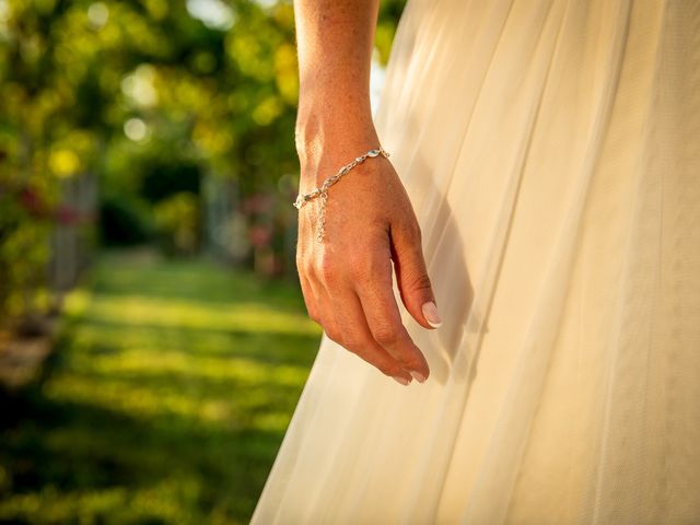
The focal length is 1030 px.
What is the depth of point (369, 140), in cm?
63.3
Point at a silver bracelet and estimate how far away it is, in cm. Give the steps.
Location: (329, 183)
Endpoints: (300, 209), (380, 146)
Apparent size = √((380 - 300)² + (209 - 146)²) = 102 px
True size ≈ 6.3 cm
Depth = focal length · true size / apparent size = 1030 · 6.3 / 102 = 63.6 cm
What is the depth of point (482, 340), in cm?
63.0
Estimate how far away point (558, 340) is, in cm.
59.2
